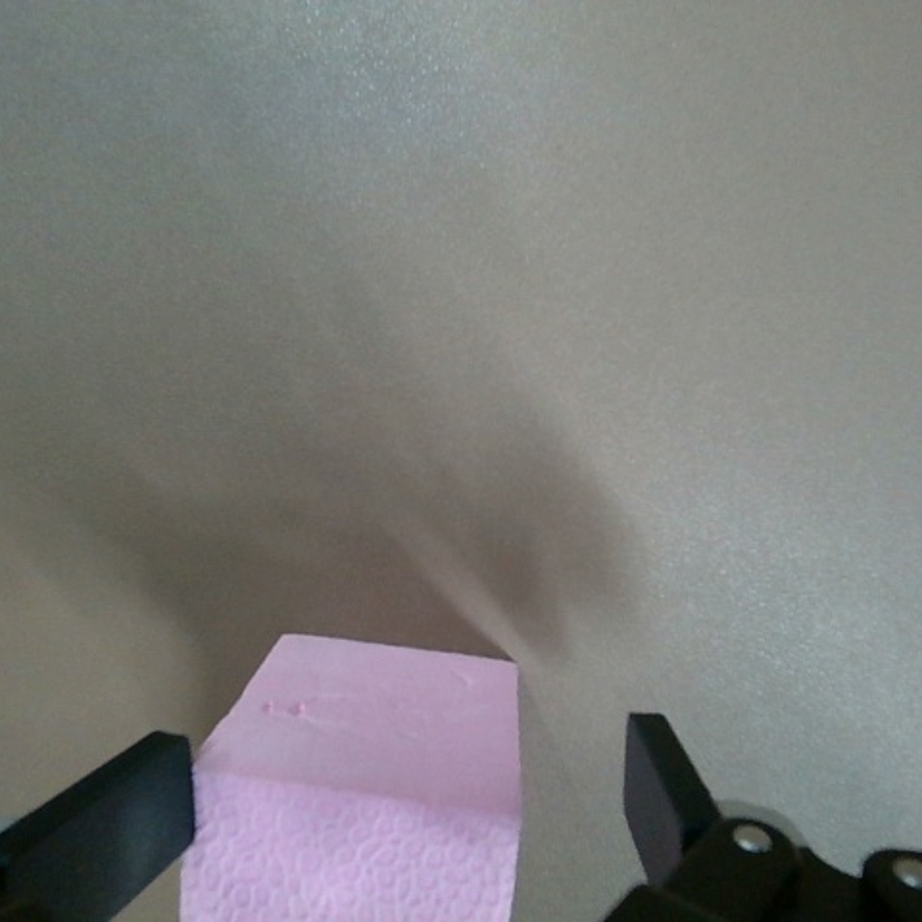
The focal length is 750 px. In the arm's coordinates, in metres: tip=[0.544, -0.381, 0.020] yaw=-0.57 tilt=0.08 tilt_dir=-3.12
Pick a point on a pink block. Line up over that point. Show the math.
Pink block: pixel (358, 782)
Where the gripper would land: (408, 750)
Gap right in the picture ≈ -0.005 m
Gap up in the picture ≈ 0.011 m (measured in the arm's xy plane; from this camera angle, the point appears below the landing spot)
Picture right, in the arm's axes = (cos(yaw), sin(yaw)) = (cos(-0.57), sin(-0.57)) = (0.842, -0.540)
Picture up, in the arm's axes = (-sin(yaw), cos(yaw)) = (0.540, 0.842)
Move = gap right * picture right + gap up * picture up = -0.005 * (0.842, -0.540) + 0.011 * (0.540, 0.842) = (0.002, 0.012) m
Goal = tip + move = (0.544, -0.381) + (0.002, 0.012) = (0.546, -0.369) m
Distance to move = sqrt(0.002^2 + 0.012^2) = 0.012 m
Already lined up (within 0.02 m)? 0.012 < 0.02, so yes
